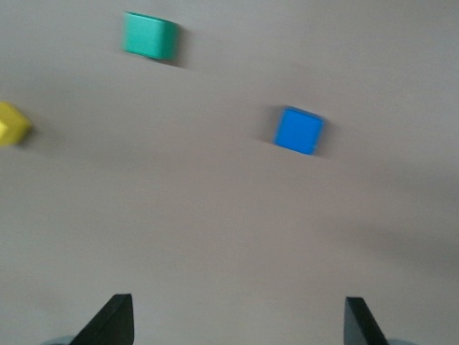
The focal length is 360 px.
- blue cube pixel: (299,131)
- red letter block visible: false
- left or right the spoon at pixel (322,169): not in this picture
